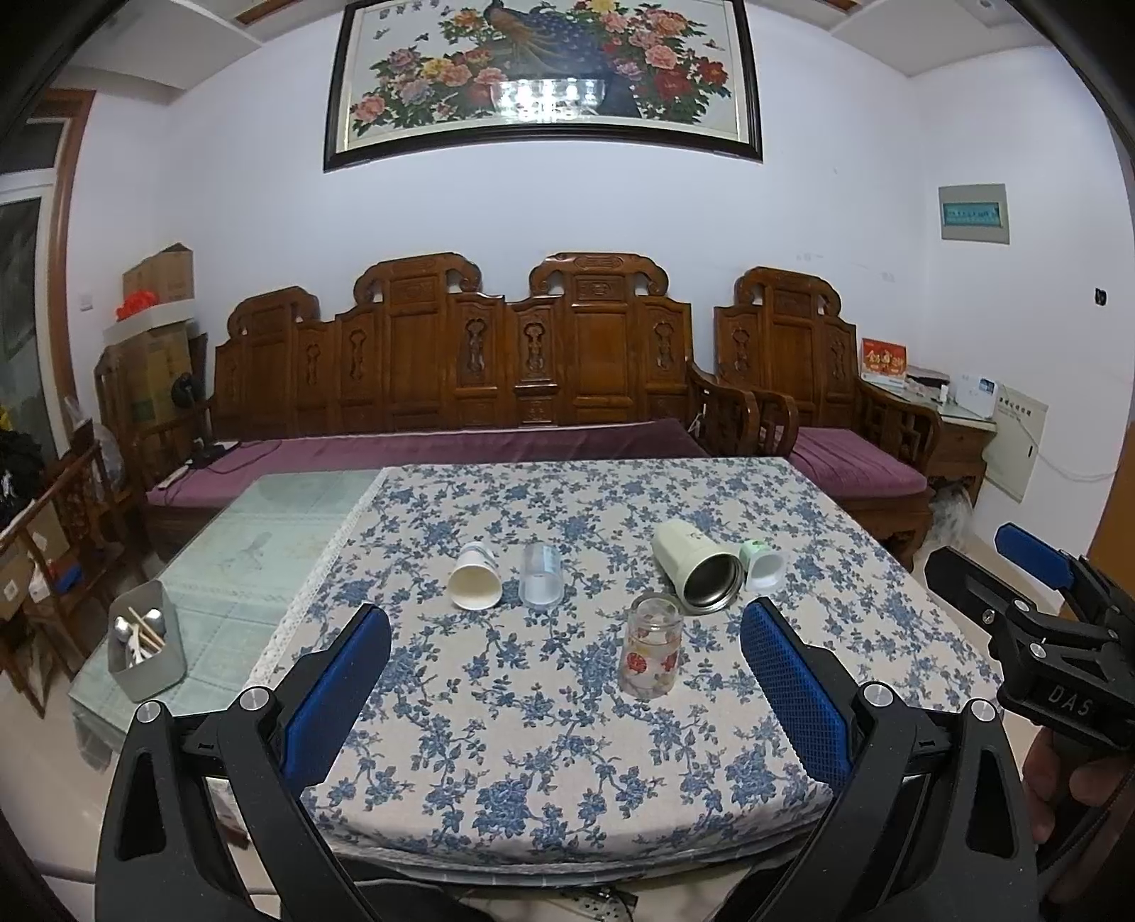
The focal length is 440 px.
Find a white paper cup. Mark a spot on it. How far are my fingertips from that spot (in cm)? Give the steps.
Where the fingertips would meet: pixel (566, 595), depth ≈ 13.1 cm
White paper cup: pixel (474, 581), depth ≈ 54.3 cm
Forward = object depth - fingertip depth = 54.3 - 13.1 = 41.2 cm
Right of the fingertips ≈ -11.8 cm
Down from the fingertips ≈ 9.3 cm
Straight-line distance = √(forward² + right² + down²) = √(41.2² + (-11.8)² + 9.3²) = 43.9 cm
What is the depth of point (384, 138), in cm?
122.9
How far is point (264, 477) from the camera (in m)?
0.95
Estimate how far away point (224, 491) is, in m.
1.09
